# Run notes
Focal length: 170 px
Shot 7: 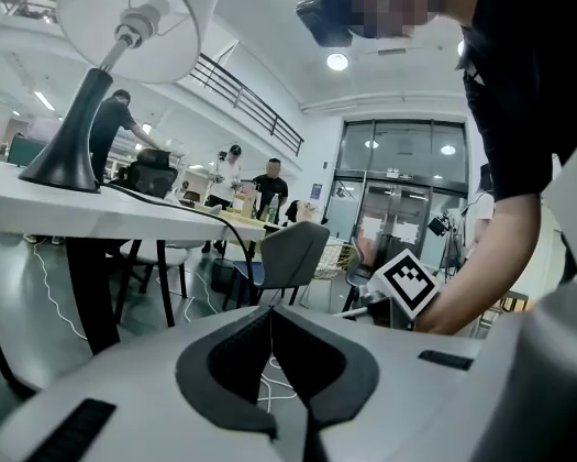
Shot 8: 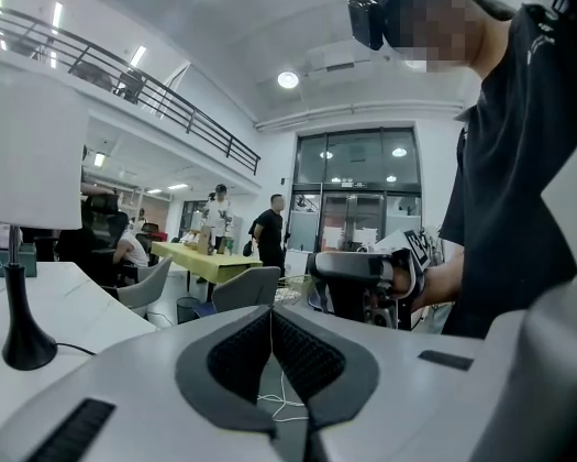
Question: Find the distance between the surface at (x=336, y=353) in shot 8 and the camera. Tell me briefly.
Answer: The surface at (x=336, y=353) in shot 8 sits about 2.5in away.

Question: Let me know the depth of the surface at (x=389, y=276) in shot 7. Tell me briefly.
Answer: Depth: 7.1in.

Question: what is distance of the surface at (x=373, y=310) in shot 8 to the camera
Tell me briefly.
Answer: 7.7in or so.

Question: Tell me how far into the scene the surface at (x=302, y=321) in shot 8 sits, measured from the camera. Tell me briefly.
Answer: 3.5in.

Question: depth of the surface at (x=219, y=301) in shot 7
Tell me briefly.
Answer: The surface at (x=219, y=301) in shot 7 sits about 52.3in away.

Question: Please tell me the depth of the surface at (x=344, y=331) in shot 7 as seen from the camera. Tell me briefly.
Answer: Somewhere near 3.0in.

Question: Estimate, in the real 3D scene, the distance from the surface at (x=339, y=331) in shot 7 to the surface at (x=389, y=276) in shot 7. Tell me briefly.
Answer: approx 5.6in

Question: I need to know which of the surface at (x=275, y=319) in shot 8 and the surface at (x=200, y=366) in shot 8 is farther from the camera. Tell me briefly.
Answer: The surface at (x=275, y=319) in shot 8, it's more distant.

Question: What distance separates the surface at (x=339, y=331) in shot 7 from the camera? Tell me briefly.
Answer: Its depth is about 3.0in.

